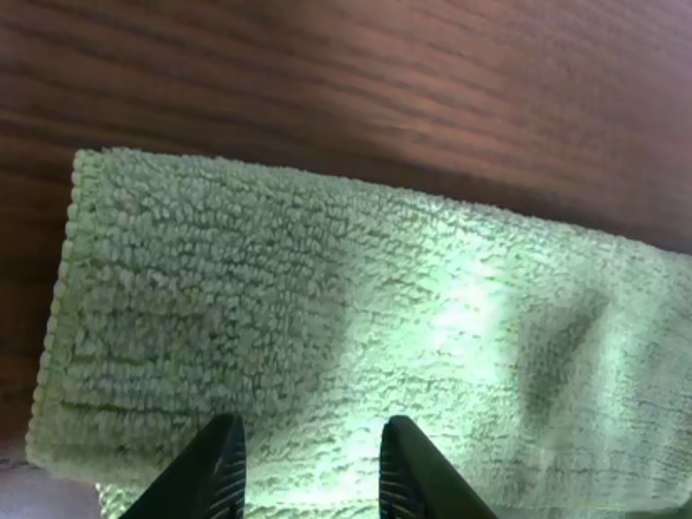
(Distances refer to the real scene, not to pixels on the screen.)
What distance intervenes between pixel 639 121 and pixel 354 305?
16.3 cm

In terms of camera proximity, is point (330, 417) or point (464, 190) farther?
point (464, 190)

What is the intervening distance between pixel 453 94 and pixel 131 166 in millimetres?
100

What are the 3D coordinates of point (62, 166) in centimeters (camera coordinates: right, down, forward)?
(-5.2, -1.7, 9.5)

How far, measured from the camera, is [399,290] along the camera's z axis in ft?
0.400

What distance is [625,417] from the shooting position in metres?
0.205

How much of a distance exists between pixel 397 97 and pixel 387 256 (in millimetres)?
48

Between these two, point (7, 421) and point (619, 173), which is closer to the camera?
point (7, 421)

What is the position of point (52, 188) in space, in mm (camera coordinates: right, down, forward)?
(-53, -13, 95)

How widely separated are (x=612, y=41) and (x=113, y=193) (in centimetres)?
18.9

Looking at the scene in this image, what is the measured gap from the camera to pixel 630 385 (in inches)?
8.00

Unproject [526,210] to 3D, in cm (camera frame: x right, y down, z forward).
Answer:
(5.8, -1.6, 17.9)

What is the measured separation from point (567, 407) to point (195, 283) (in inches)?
5.34

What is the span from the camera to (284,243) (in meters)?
0.101

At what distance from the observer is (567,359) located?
0.566 feet

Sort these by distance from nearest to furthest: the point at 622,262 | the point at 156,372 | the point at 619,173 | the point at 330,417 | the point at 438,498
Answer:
the point at 438,498 → the point at 156,372 → the point at 330,417 → the point at 622,262 → the point at 619,173

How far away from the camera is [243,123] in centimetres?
11.6

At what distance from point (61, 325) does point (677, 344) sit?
221 millimetres

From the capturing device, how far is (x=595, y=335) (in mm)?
179

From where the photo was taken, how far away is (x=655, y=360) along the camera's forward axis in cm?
21.2

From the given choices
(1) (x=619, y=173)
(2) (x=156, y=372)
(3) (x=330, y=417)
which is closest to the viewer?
(2) (x=156, y=372)

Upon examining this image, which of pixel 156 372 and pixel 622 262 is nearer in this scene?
pixel 156 372

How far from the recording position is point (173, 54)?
0.105 meters
